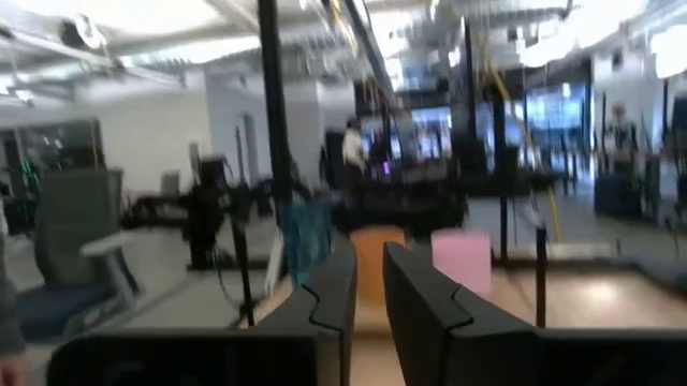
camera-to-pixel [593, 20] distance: 4.25 metres.
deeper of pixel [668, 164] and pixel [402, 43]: Pixel [402, 43].
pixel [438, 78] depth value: 5.17 metres.
